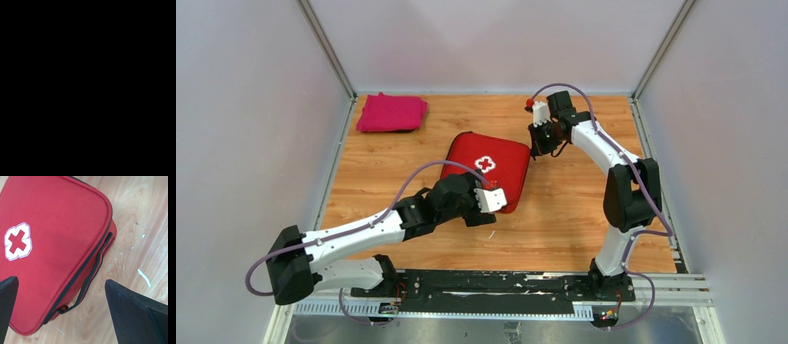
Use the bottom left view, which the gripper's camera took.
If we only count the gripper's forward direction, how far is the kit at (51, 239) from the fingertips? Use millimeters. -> 87 millimeters
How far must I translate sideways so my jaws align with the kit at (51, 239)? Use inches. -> left: 0.7 inches
